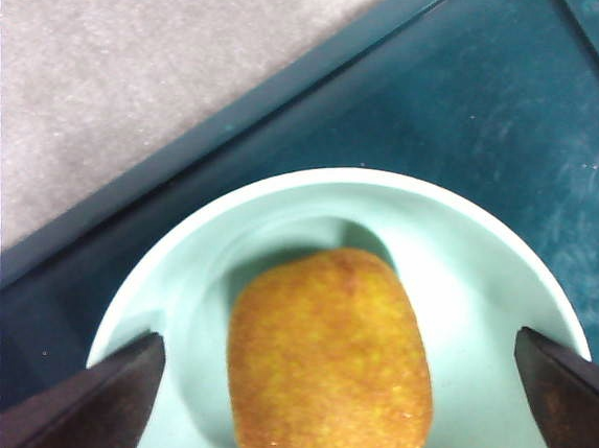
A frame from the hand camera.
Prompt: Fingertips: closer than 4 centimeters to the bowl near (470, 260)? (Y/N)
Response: N

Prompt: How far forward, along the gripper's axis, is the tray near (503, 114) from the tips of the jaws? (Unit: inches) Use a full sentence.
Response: The axial distance from the jaws to the tray near (503, 114) is 2.8 inches.

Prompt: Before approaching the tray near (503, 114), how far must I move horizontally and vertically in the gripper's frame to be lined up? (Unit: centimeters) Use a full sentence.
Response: The alignment correction needed for the tray near (503, 114) in the gripper's own frame is 5.7 centimeters to the right and 5.0 centimeters up.

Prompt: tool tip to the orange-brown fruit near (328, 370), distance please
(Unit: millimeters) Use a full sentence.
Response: The orange-brown fruit near (328, 370) sits 8 millimeters from the gripper's fingertips.

